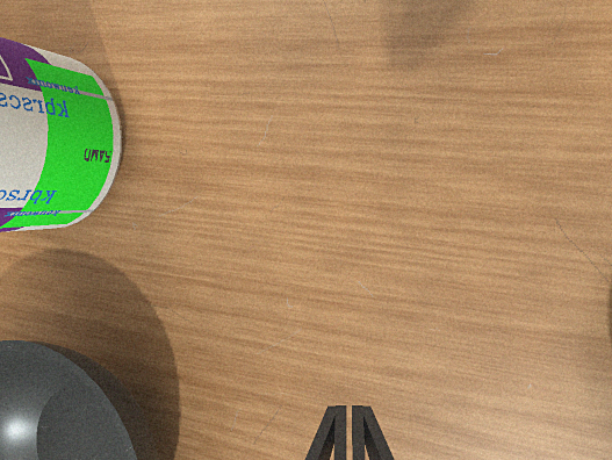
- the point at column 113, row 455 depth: 22 centimeters.
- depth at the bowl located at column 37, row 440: 23 centimeters.
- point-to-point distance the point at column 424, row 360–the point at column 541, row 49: 10 centimeters.
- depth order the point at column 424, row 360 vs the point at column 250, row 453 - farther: The point at column 250, row 453.
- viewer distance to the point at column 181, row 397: 21 centimeters.
